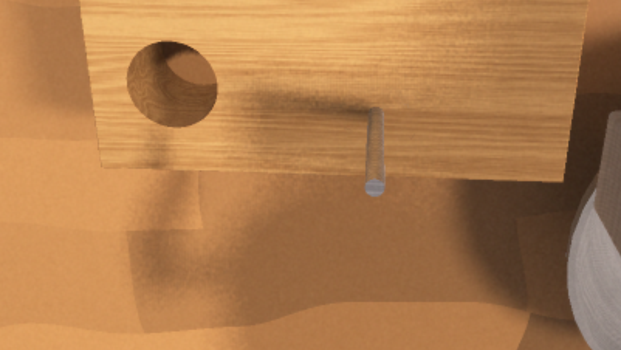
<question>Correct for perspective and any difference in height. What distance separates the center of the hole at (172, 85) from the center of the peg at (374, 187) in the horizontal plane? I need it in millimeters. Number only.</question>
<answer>73</answer>
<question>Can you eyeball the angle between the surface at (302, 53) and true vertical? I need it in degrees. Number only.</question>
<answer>90</answer>
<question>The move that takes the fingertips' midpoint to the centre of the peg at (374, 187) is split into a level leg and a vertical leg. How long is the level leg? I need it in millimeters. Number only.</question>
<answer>49</answer>
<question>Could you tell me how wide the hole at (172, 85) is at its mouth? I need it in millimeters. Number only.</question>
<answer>33</answer>
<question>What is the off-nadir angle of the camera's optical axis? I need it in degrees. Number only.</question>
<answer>28</answer>
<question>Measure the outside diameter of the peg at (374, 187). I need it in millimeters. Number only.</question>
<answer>6</answer>
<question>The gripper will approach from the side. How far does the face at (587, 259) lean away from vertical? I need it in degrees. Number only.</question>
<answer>40</answer>
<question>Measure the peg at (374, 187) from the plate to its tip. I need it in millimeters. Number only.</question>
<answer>55</answer>
